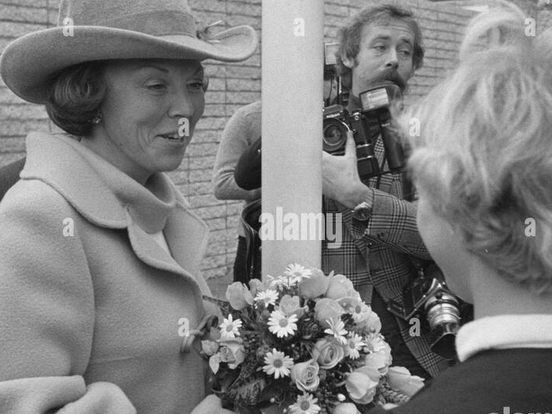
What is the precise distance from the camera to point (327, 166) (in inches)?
83.5

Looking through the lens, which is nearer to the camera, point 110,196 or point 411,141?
point 411,141

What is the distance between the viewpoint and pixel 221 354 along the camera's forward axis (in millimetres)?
1488

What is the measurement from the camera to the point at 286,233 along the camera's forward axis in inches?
66.8

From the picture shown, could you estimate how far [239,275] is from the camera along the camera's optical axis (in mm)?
2377

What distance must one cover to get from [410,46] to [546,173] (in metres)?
1.46

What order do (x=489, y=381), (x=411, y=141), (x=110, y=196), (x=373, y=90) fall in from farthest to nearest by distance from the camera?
(x=373, y=90), (x=110, y=196), (x=411, y=141), (x=489, y=381)

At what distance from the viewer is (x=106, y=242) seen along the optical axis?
1.49 metres

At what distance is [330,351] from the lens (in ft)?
4.85

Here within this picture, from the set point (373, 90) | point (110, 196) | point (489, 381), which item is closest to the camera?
point (489, 381)

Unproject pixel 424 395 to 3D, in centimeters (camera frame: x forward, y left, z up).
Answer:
(107, -18, -23)

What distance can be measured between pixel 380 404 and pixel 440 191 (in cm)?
59

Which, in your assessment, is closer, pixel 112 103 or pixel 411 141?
pixel 411 141

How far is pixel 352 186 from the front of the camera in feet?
6.89

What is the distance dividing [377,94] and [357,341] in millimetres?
894

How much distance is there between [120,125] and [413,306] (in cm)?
89

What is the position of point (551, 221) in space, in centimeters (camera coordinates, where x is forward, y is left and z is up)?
(108, -34, -2)

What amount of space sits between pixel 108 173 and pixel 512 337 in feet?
2.62

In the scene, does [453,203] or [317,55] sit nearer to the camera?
[453,203]

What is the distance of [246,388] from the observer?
148cm

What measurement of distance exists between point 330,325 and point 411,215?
2.21 ft

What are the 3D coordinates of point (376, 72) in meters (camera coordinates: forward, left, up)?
(2.40, -0.28, 0.36)

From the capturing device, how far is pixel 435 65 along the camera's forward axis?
3.45m
